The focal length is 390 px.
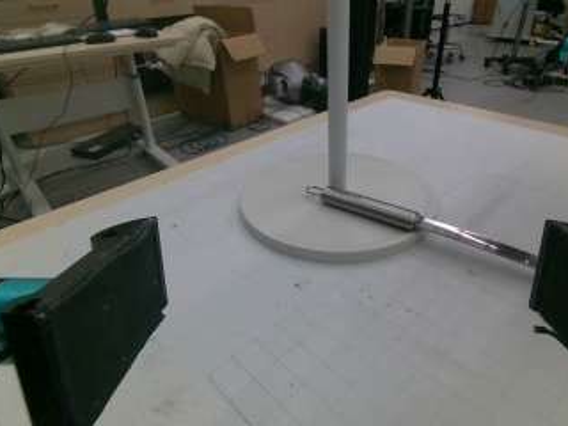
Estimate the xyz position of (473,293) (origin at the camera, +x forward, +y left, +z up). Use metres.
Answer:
(0.293, -0.149, -0.064)

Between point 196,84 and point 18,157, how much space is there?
95.0cm

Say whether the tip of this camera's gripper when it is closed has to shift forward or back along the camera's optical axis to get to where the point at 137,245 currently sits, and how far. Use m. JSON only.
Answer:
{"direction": "back", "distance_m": 0.036}

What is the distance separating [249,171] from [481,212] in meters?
0.28

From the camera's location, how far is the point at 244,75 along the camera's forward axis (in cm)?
225.0

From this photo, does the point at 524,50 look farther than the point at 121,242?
Yes

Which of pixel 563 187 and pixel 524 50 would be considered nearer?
pixel 563 187

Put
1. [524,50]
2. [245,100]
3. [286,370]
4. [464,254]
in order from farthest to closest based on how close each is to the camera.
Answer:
[524,50] > [245,100] > [464,254] > [286,370]

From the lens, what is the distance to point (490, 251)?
0.31 metres

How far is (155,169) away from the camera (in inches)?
76.56

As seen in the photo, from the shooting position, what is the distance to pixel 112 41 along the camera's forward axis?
1449 mm

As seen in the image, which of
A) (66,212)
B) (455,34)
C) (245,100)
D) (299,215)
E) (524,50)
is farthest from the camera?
(455,34)

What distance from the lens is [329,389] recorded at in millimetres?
237

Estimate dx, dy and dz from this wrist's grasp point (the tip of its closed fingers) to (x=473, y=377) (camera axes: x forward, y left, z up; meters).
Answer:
(0.122, -0.102, -0.096)

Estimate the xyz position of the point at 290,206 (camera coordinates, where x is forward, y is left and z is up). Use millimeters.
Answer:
(396, -7, 6)

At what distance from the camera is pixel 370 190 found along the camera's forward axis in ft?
1.36

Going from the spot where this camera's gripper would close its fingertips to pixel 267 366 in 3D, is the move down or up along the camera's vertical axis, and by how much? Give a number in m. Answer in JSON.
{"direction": "down", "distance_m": 0.094}

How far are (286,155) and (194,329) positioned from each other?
12.00 inches

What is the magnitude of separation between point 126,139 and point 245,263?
2.08 meters

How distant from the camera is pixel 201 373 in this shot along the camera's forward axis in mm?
254

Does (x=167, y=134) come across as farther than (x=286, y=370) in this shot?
Yes

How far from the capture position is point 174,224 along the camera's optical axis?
40.4 cm

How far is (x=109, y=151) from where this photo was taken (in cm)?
213.8

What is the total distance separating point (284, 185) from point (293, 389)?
241 mm

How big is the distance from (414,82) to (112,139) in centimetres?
198.2

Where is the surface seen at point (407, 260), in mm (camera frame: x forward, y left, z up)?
(333, -109, -41)

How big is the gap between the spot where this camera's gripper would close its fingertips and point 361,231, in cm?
24.7
